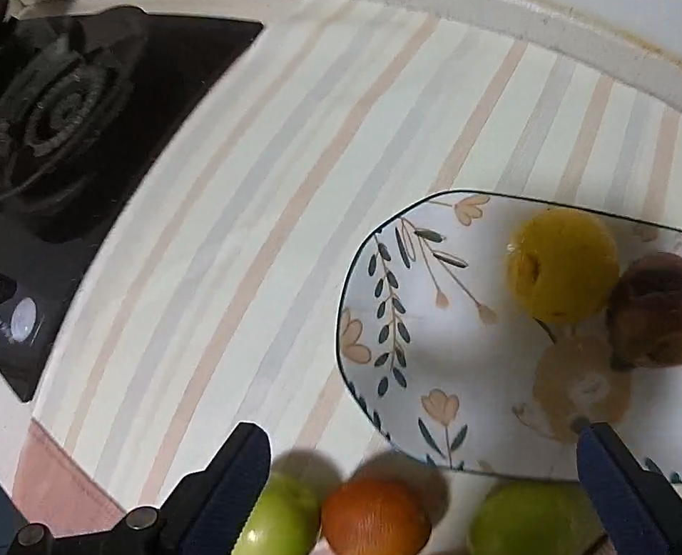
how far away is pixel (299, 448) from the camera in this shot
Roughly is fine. ~25 cm
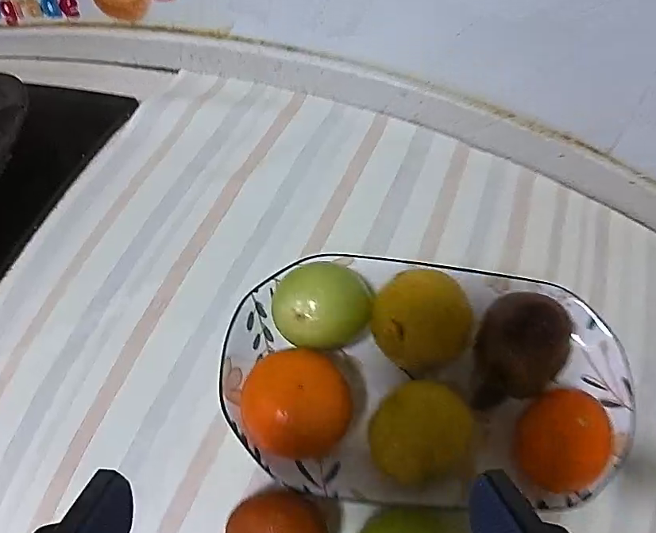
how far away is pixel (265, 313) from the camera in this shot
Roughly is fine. ~32 cm
